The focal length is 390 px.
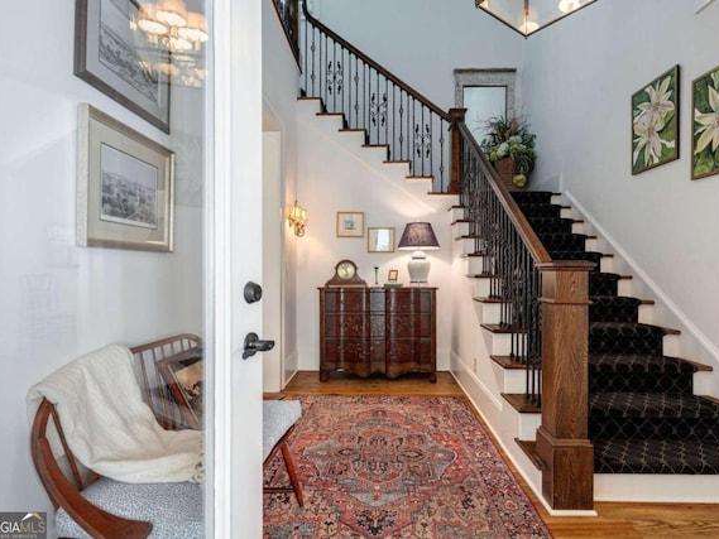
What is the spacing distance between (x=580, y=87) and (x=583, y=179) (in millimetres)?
995

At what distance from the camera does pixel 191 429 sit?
1.02 meters

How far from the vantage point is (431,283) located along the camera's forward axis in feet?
14.4

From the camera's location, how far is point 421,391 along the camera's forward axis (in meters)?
3.63

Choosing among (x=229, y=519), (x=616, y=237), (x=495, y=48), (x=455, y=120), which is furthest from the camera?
(x=495, y=48)

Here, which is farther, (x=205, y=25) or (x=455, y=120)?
(x=455, y=120)

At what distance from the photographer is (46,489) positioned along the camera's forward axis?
0.88 meters

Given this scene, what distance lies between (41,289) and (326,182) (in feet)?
12.2

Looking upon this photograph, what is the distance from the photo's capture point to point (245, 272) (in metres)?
1.03

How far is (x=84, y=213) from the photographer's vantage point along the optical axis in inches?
38.6

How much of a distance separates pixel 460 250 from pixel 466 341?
3.00ft

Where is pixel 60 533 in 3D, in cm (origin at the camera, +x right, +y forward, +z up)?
(-67, 91, -59)

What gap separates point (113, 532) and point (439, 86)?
5.99 metres

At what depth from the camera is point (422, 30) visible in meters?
5.59

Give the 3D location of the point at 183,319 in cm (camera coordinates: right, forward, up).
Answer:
(-44, 101, -13)

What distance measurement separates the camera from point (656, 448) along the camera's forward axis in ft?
6.64

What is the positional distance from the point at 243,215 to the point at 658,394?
8.97ft

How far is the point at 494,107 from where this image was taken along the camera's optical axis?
5699 mm

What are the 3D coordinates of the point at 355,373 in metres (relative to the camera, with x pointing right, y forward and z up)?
(-0.03, 3.94, -1.04)

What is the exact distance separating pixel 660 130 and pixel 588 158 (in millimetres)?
1065

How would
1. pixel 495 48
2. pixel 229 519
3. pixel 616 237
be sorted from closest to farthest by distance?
pixel 229 519
pixel 616 237
pixel 495 48

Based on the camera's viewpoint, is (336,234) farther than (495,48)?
No

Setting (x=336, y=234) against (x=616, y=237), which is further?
(x=336, y=234)
